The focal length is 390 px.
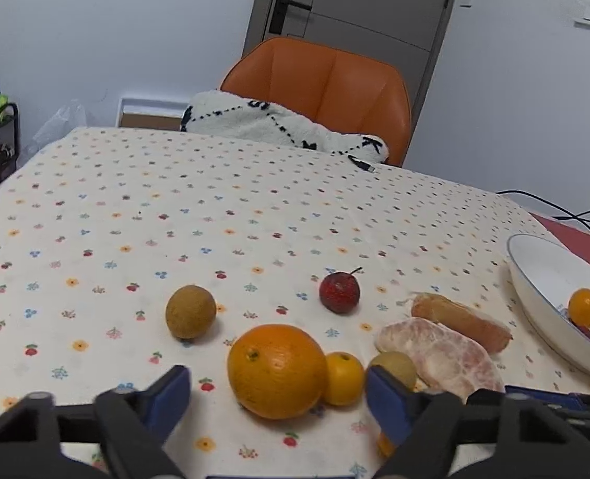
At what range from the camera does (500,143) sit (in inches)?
49.88

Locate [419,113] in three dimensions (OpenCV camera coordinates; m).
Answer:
(0.622, -0.641, 1.810)

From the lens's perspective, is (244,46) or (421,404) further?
(244,46)

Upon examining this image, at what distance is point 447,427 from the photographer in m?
0.077

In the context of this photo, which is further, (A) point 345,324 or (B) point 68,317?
(A) point 345,324

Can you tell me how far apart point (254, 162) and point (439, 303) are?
289 mm

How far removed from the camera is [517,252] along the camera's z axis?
33.4 centimetres

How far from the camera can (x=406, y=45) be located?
1.628 metres

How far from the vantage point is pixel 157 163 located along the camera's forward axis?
38.0cm

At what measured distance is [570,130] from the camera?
37.58 inches

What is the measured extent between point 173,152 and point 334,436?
356 mm

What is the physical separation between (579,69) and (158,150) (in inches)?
48.94

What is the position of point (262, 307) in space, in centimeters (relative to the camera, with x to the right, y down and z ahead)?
(-1.9, 4.0, 22.7)

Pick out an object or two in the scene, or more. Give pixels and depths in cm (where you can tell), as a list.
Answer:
- large orange (276, 372): 14.4 cm
- longan (393, 372)
- kumquat (343, 376): 16.9 cm

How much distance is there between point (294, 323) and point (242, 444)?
0.087 metres

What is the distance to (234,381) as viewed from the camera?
15.1cm

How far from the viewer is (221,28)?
1.465m

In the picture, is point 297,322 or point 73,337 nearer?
point 73,337
